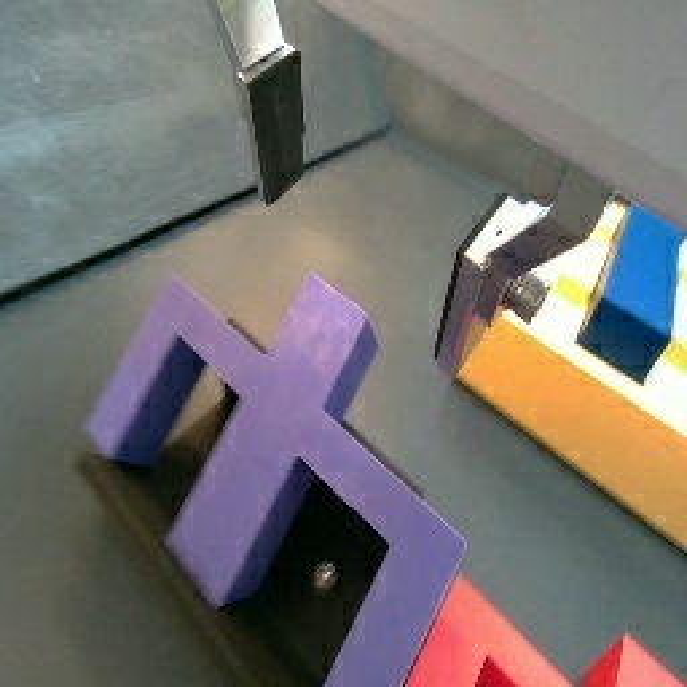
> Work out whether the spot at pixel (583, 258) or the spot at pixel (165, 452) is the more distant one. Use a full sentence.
Given the spot at pixel (583, 258) and the spot at pixel (165, 452), the farther one from the lens is the spot at pixel (583, 258).
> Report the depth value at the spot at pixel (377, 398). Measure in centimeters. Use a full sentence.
The photo places the spot at pixel (377, 398) at a depth of 27.6 cm.
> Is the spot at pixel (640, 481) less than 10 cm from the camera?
no
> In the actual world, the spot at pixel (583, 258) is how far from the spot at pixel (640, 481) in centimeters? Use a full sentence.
distance from the spot at pixel (583, 258) to the spot at pixel (640, 481) is roughly 13.9 cm
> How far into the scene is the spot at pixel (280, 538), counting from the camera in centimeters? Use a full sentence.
The spot at pixel (280, 538) has a depth from the camera of 18.0 cm.
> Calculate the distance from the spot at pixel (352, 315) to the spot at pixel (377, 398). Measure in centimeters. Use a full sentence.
The spot at pixel (377, 398) lies at a distance from the spot at pixel (352, 315) of about 11.7 cm.
